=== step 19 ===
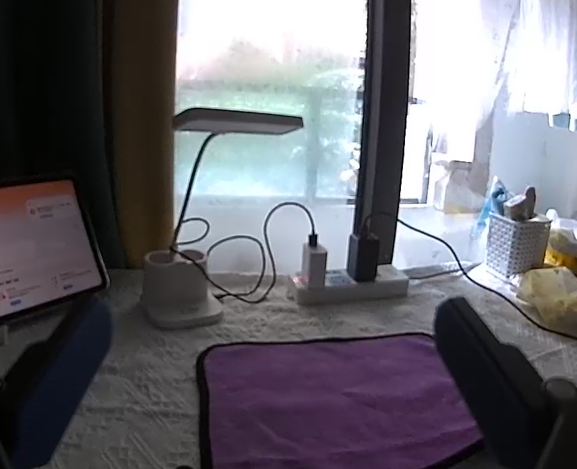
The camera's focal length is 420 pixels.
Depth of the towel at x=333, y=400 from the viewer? 396 millimeters
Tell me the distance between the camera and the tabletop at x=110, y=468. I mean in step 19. 275 millimeters
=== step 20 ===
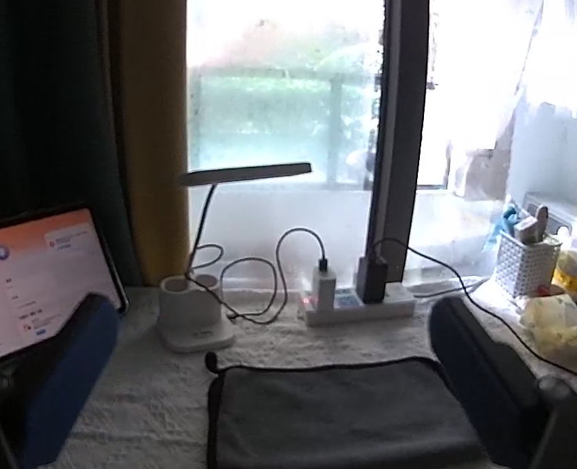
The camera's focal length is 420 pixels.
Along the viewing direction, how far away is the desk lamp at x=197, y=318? 591 millimeters
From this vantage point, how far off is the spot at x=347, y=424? 436 millimeters
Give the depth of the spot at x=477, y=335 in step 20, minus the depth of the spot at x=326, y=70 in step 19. -664 millimeters
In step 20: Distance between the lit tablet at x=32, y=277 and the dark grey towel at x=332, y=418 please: 426 millimeters
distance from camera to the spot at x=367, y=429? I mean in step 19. 354 millimeters
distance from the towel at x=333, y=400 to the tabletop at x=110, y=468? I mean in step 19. 223 millimeters
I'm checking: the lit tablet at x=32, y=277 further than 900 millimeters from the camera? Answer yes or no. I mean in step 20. no
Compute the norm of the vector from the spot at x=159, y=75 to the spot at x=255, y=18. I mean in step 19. 263 millimeters
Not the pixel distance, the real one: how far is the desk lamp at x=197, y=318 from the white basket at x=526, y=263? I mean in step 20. 566 millimeters
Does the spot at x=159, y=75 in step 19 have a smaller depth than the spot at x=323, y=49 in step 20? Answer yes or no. yes
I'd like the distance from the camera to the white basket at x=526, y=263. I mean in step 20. 661 millimeters
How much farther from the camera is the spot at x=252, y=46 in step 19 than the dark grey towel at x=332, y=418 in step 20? 260 millimeters
